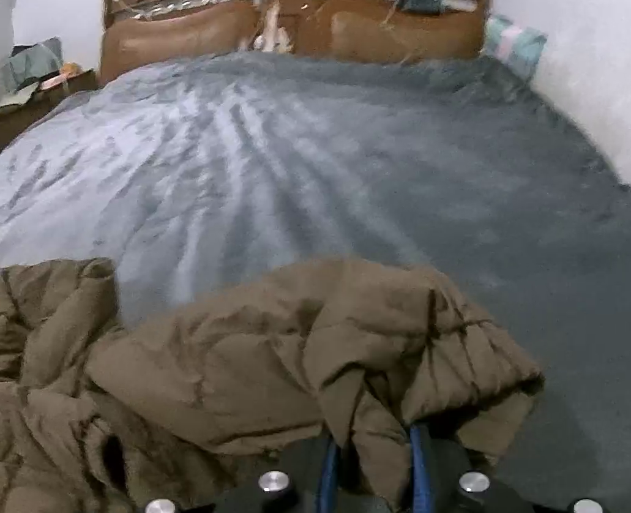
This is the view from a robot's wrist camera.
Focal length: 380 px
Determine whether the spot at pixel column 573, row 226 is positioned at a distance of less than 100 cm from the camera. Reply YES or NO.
YES
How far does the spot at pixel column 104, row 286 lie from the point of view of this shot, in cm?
31.6
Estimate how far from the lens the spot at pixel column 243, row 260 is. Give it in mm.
424
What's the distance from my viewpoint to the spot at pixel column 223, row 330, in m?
0.128
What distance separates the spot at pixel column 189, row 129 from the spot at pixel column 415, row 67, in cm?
84.3
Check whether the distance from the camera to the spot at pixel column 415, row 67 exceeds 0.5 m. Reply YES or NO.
YES
